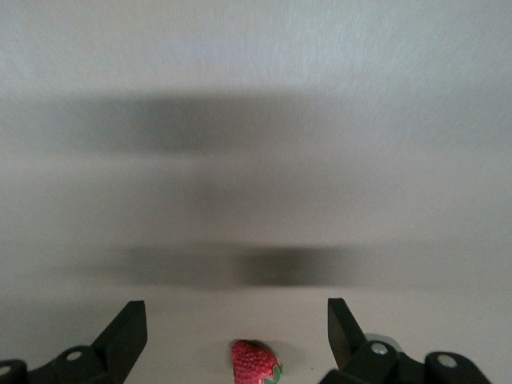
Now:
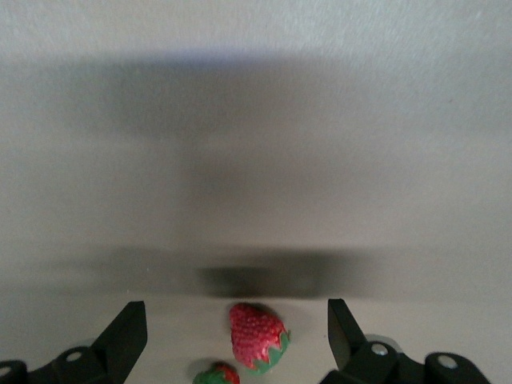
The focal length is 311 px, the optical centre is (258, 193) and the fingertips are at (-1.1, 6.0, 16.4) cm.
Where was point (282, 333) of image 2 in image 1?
[275, 366]
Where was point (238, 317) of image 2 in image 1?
[239, 353]
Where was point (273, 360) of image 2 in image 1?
out of view
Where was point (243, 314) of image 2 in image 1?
[243, 351]
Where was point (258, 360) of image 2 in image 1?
out of view
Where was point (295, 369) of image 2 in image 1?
out of view
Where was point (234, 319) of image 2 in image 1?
[235, 355]
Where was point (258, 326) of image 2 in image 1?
[255, 361]
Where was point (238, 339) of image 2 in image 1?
[238, 372]
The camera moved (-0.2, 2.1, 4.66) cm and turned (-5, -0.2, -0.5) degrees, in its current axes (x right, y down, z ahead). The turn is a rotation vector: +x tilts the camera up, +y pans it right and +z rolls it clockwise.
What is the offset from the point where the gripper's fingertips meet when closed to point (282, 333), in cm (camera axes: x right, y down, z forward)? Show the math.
Same point in image 1: (275, 366)
Lens distortion: small
With the camera's turn undone = (275, 366) rotated by (5, 0.2, 0.5) degrees = (274, 332)
Disparity in x = 274 - 282 = -8 px, too small to triangulate
Depth ≈ 16.7 cm
Right of the camera = (x - centre x) * depth / focal length = (282 - 258) * 16.7 / 311 = 1.3 cm
Down from the camera = (y - centre y) * depth / focal length = (333 - 193) * 16.7 / 311 = 7.5 cm
From the fingertips = (right, down, depth) - fingertips = (1.3, 7.5, 16.7) - (-1.1, 6.0, 16.4) = (2.4, 1.5, 0.3) cm
Would the fingertips close on that exact spot? maybe
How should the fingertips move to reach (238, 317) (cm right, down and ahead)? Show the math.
Same point in image 1: (239, 353)
Lens distortion: small
With the camera's turn undone = (239, 353) rotated by (5, 0.2, 0.5) degrees = (240, 320)
Disparity in y = 320 - 317 = 3 px, too small to triangulate
Depth ≈ 17.3 cm
Right of the camera = (x - centre x) * depth / focal length = (238 - 258) * 17.3 / 311 = -1.1 cm
Down from the camera = (y - centre y) * depth / focal length = (317 - 193) * 17.3 / 311 = 6.9 cm
From the fingertips = (right, down, depth) - fingertips = (-1.1, 6.9, 17.3) - (-1.1, 6.0, 16.4) = (0.0, 0.9, 0.9) cm
Would the fingertips close on that exact spot? maybe
